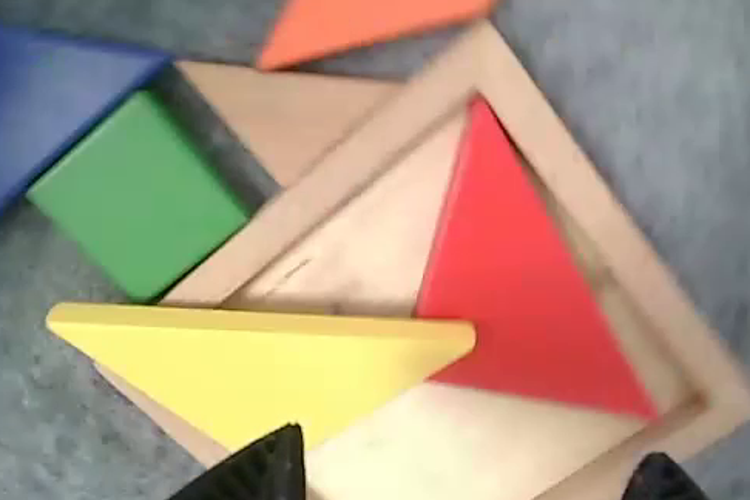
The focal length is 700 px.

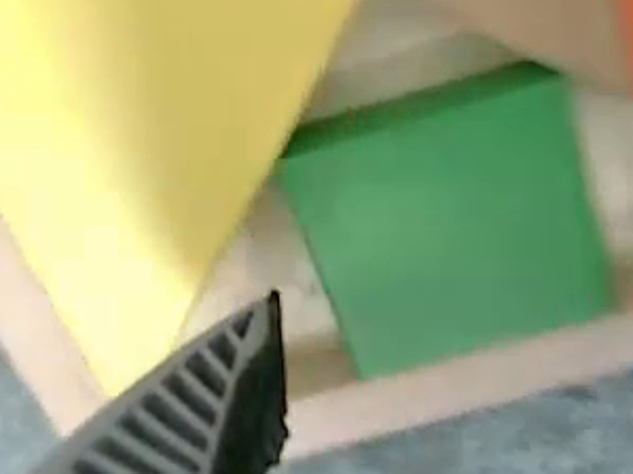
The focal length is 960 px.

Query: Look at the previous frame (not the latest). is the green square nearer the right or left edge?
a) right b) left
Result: b
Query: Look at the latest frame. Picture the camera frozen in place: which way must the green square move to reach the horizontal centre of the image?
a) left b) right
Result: a
